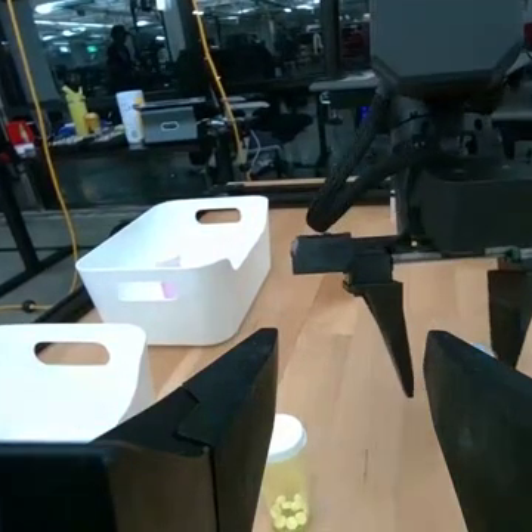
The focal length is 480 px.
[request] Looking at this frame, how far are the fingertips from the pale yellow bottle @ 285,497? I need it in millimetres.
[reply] 182
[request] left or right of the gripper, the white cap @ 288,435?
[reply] left
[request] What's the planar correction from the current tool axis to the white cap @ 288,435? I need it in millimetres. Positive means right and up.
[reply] -22, -107
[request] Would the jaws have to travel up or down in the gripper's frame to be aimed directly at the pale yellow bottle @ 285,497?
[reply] down
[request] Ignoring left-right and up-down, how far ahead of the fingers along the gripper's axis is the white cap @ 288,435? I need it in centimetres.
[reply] 10.5
